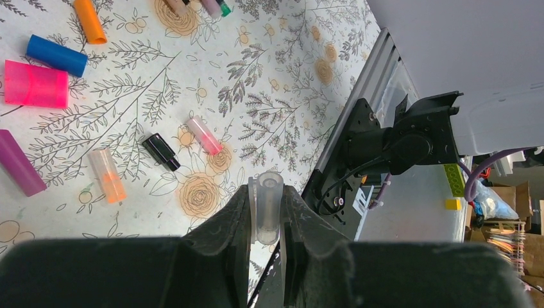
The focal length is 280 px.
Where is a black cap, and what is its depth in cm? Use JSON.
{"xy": [163, 154], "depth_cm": 22.3}
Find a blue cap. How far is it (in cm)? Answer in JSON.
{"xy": [67, 60], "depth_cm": 18.5}
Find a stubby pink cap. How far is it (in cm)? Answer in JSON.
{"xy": [36, 85], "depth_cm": 17.2}
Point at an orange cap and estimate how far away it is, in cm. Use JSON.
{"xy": [95, 34], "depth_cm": 20.1}
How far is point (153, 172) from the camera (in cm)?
22.7
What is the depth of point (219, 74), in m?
0.280
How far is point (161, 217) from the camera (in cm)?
22.8
